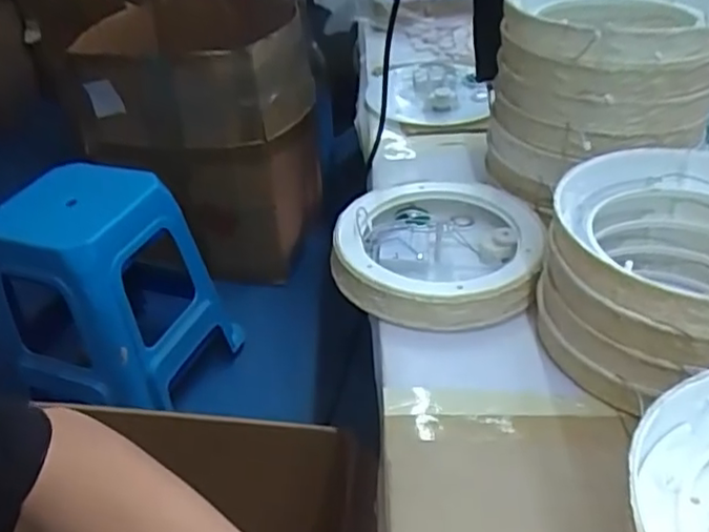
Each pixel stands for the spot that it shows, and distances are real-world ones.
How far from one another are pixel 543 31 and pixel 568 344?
292 millimetres

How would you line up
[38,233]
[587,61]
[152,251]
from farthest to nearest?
1. [152,251]
2. [38,233]
3. [587,61]

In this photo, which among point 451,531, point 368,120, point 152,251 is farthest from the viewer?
point 152,251

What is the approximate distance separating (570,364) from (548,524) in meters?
0.142

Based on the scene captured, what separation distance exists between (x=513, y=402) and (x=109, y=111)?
1.573m

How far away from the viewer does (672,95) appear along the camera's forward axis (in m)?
0.600

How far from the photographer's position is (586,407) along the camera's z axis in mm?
543

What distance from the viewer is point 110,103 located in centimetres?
178.5

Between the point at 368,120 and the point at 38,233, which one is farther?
the point at 38,233

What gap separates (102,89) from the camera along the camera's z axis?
176.6 centimetres

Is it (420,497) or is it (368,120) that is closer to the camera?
(420,497)

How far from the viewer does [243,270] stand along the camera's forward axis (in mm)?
2012

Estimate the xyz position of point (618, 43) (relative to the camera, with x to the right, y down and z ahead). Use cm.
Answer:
(22.4, -18.9, 57.9)

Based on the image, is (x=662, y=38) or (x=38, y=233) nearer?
(x=662, y=38)

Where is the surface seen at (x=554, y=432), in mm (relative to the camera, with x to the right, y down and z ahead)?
(154, 128, 523)

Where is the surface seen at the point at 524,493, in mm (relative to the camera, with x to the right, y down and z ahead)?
(119, 160, 476)

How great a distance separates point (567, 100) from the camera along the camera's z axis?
0.628 metres

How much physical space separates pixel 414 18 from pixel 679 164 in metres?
0.795

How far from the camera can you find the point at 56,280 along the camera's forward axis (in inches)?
51.27

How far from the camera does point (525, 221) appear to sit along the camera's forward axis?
67.8 cm

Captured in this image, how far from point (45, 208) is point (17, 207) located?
5.5 cm

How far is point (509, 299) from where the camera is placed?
23.92 inches

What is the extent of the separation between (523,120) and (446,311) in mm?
231
